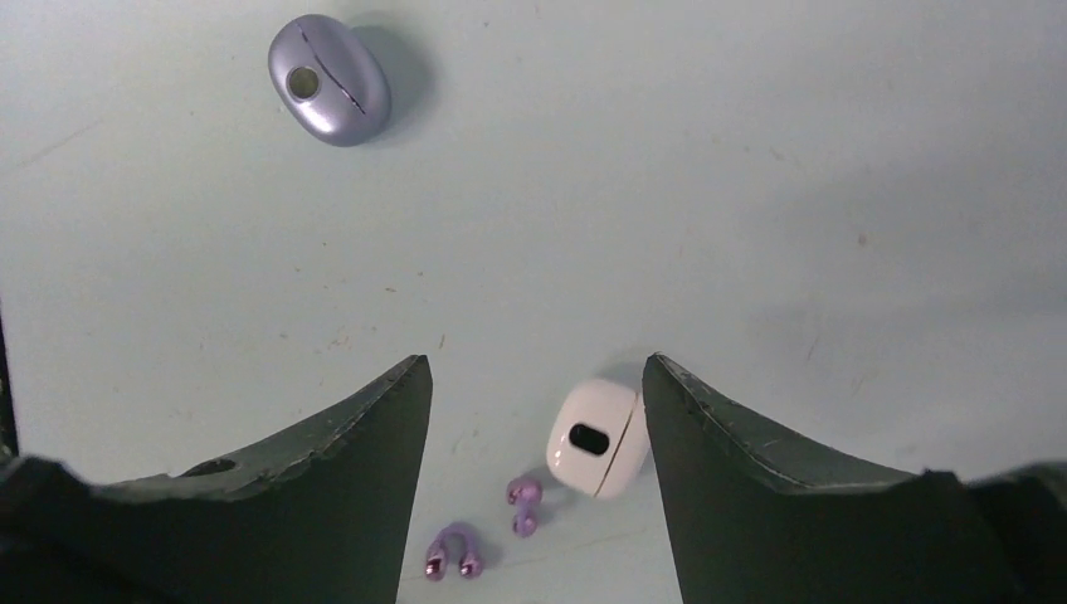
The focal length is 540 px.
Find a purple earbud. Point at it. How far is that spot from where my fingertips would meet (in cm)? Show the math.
Where the fingertips would meet: pixel (536, 366), depth ≈ 14.9 cm
Purple earbud: pixel (524, 487), depth ≈ 26.6 cm
Ahead = object depth - fingertip depth = 26.6 - 14.9 = 11.7 cm
Right of the fingertips ≈ -0.6 cm
Down from the fingertips ≈ 7.3 cm
Total distance = √(ahead² + right² + down²) = √(11.7² + (-0.6)² + 7.3²) = 13.8 cm
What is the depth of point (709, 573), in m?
0.09
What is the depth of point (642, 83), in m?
0.26
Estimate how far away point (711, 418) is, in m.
0.10
